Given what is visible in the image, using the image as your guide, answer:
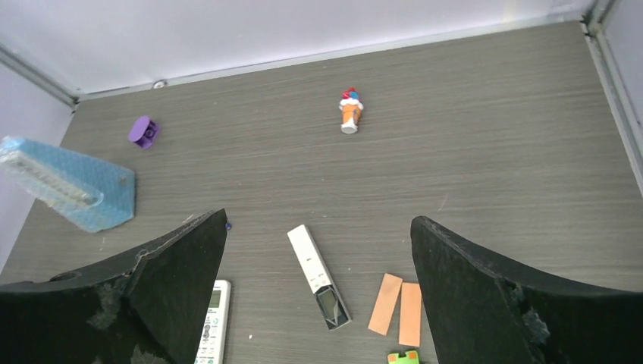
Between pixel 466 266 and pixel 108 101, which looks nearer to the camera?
pixel 466 266

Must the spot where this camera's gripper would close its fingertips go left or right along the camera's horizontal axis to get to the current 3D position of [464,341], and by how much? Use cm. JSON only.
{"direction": "right", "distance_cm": 4.3}

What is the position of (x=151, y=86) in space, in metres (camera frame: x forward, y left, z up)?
(0.797, 0.421, 0.238)

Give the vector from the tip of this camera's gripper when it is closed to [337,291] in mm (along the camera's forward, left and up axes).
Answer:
(300, -23, -132)

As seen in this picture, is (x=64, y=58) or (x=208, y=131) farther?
(x=64, y=58)

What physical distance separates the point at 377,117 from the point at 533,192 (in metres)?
0.262

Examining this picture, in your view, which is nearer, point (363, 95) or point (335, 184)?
point (335, 184)

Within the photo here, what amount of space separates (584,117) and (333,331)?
47.2 centimetres

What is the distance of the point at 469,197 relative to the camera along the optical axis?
1.536ft

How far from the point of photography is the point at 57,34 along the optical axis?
0.697 meters

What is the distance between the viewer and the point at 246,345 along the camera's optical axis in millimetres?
468

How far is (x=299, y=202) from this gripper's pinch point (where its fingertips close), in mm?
393

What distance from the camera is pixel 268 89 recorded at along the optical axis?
0.667 meters

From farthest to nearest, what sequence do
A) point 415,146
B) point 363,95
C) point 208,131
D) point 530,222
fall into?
1. point 208,131
2. point 363,95
3. point 415,146
4. point 530,222

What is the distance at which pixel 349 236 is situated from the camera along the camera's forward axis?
1.617 ft

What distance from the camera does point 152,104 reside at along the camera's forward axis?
2.472 feet

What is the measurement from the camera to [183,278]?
105 millimetres

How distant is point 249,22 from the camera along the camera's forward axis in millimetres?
634

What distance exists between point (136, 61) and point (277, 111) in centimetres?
38.9

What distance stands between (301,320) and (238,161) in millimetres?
305

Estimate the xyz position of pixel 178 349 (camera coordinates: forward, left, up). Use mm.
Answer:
(102, 46, -52)

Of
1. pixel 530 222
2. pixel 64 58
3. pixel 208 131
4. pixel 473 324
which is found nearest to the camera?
pixel 473 324

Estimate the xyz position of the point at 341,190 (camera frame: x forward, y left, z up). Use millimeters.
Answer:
(529, -29, -12)

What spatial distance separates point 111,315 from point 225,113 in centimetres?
64.8

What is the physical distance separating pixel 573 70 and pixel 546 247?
0.953 ft

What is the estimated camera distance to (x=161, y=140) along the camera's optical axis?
693mm

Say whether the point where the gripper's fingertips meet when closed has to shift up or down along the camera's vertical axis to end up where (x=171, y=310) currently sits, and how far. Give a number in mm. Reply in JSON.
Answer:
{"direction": "down", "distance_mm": 21}
